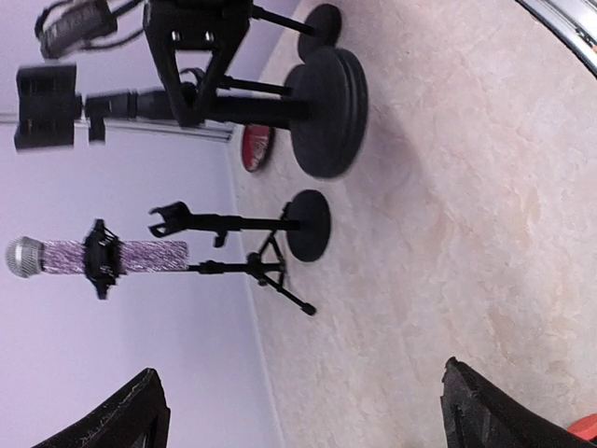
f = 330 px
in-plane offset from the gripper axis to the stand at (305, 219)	1 cm to the right / 13 cm down
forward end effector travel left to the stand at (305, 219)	39 cm
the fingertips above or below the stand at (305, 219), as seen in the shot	below
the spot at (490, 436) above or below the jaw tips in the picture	below
